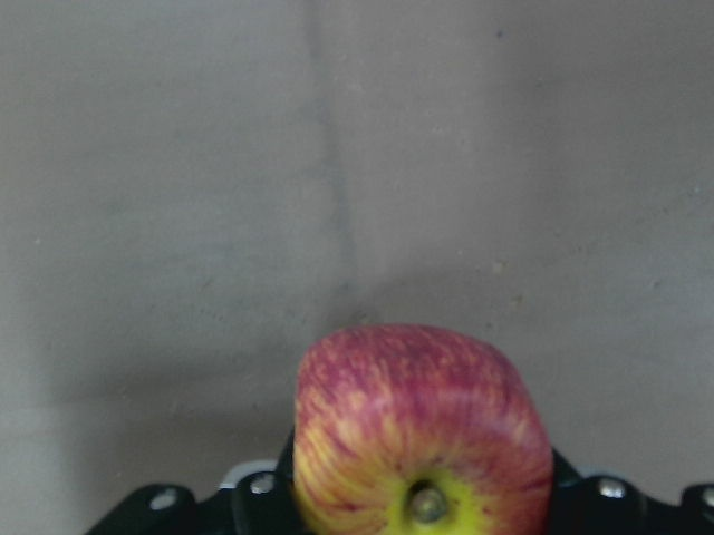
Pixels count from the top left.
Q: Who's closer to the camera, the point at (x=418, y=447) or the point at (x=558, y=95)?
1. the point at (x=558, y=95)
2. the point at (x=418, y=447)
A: 2.
